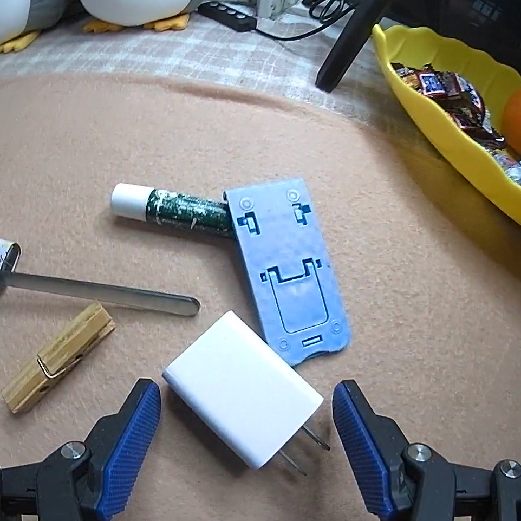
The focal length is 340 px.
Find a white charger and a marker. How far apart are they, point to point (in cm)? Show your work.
White charger: pixel (233, 381), depth ≈ 11.0 cm
Marker: pixel (136, 202), depth ≈ 14.0 cm
Difference in the image plane ≈ 8.4 cm
Depth difference = 14.0 − 11.0 = 3.0 cm
Distance = √(difference in the image plane² + depth difference²) = √(8.4² + 3.0²) = 8.9 cm
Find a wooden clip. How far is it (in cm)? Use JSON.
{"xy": [91, 324], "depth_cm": 12.2}
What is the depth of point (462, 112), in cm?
17.3
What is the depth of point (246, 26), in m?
0.226
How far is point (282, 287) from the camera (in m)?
0.135
